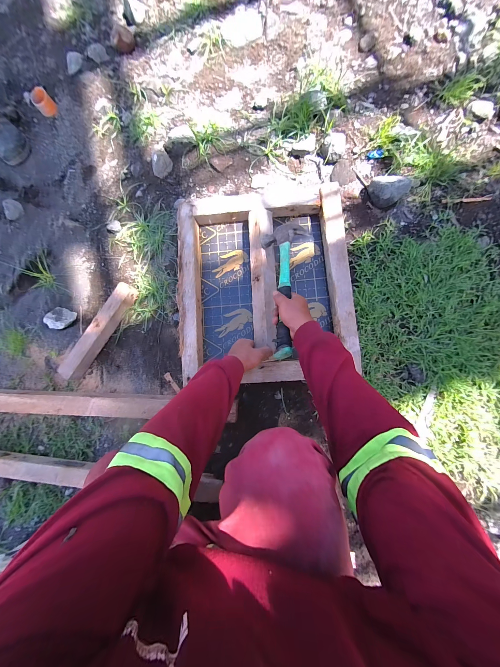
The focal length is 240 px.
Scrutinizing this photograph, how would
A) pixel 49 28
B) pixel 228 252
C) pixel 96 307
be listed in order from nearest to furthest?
pixel 228 252 → pixel 96 307 → pixel 49 28

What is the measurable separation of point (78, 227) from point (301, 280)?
2.465ft

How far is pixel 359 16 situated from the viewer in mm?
768

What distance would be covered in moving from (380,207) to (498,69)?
57.6 centimetres

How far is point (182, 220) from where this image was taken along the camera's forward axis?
641 mm

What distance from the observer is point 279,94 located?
0.765 meters

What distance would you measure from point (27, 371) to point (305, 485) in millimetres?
850

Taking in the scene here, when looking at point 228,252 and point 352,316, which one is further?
point 228,252

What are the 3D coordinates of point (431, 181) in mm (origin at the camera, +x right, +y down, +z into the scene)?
(526, -441, 691)

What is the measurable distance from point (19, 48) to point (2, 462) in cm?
136.9

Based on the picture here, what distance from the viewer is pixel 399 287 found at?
25.40 inches

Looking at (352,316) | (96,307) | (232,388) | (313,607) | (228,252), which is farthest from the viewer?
(96,307)

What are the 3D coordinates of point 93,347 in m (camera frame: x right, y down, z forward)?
(-0.452, 0.040, 0.689)

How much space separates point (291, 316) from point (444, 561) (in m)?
0.348

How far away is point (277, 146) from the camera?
2.448 ft

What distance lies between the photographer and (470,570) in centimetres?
18.2

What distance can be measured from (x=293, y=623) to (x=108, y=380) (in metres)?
0.702

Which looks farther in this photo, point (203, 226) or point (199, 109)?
point (199, 109)

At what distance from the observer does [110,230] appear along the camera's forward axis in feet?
2.561

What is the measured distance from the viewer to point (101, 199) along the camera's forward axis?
0.808 metres

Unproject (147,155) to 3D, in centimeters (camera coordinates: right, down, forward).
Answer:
(-33.5, -58.0, 77.8)

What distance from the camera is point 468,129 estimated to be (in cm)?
69.6

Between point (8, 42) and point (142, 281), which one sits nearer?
point (142, 281)
